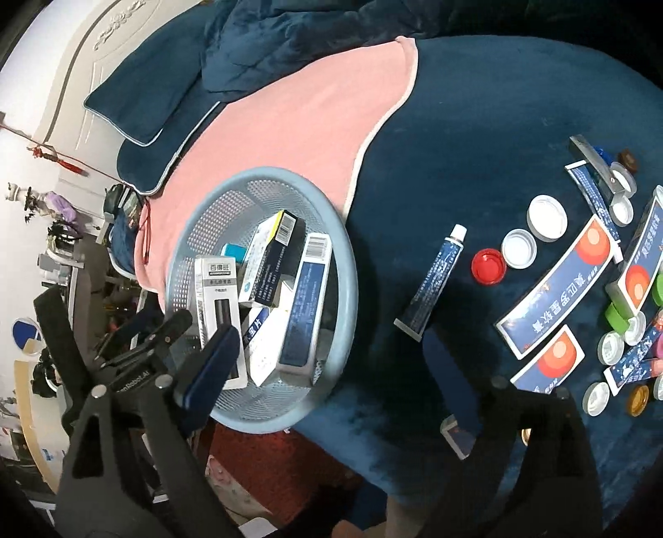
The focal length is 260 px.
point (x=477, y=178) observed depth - 0.177 metres.
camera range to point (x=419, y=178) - 0.204 metres.
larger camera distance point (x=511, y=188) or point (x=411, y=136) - Point (x=411, y=136).
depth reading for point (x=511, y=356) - 0.137 metres.
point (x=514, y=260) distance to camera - 0.147 metres.
